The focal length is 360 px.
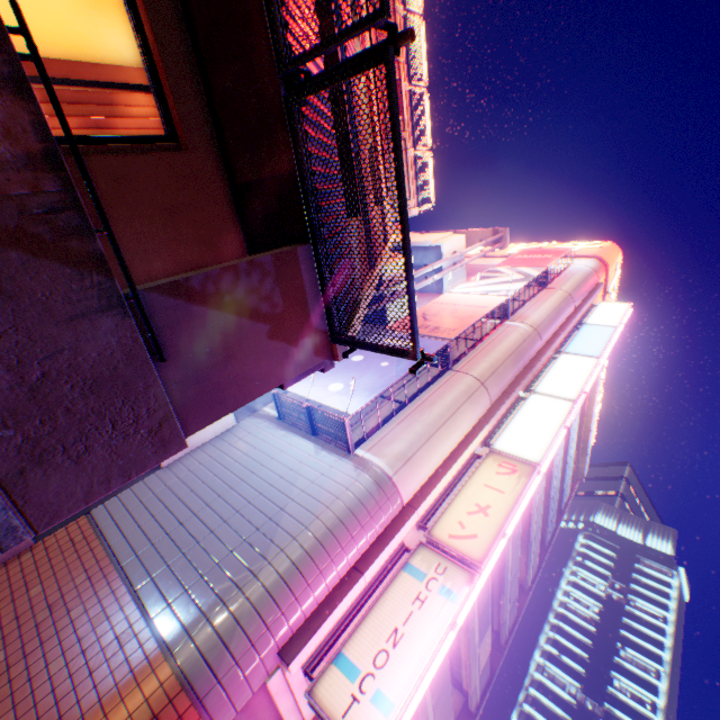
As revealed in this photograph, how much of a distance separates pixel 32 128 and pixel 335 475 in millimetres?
6910

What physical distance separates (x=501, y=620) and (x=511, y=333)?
43.4ft

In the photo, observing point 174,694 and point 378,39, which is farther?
point 378,39

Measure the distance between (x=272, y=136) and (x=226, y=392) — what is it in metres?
2.52

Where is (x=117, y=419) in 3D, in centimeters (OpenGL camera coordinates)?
(-176, -43, -262)

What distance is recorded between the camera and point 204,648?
5090mm

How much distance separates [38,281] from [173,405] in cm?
126

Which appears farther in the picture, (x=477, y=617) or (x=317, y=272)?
(x=477, y=617)

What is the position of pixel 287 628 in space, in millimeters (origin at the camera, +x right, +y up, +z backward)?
(-1152, -4259, -5715)

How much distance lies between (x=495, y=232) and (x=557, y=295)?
22.8ft

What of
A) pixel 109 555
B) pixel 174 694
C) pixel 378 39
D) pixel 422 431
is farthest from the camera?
pixel 378 39

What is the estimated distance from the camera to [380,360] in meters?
10.3

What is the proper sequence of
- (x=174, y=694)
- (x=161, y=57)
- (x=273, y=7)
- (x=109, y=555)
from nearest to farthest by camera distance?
(x=273, y=7) → (x=161, y=57) → (x=174, y=694) → (x=109, y=555)

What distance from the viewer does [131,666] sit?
491 cm

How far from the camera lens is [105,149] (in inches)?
135

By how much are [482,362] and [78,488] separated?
10532 mm

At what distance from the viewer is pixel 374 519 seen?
714 centimetres

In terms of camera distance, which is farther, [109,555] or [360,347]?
[109,555]

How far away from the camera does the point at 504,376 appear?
11.3 meters

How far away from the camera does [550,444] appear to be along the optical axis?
9.95m

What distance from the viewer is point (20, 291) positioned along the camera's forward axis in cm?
212

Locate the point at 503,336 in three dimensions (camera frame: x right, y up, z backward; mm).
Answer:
(5065, 814, -12711)

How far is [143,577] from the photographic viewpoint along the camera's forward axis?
6125mm
